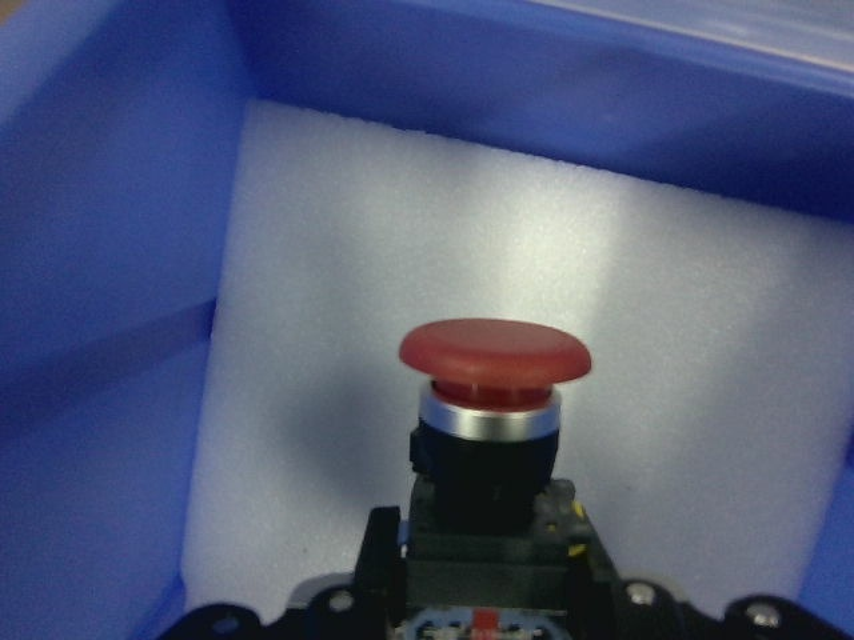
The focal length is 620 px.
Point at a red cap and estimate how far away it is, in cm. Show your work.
Pixel: (482, 363)
Edges: (406, 364), (590, 364)
Apparent size = 590 - 406 = 184 px
Real size ≈ 4.0 cm
Depth = focal length * real size / apparent size = 620 * 4.0 / 184 = 13.5 cm
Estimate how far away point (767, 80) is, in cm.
12.2
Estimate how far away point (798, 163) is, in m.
0.14
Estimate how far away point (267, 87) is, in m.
0.16
